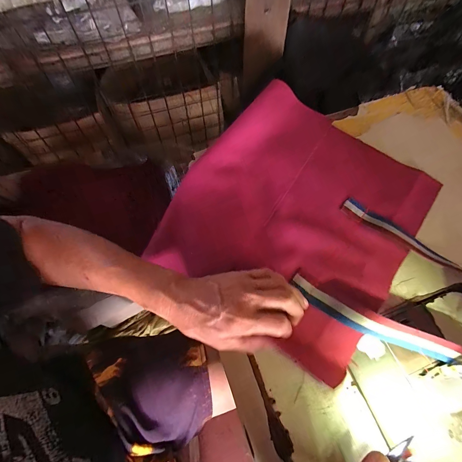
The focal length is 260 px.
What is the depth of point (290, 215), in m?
0.329
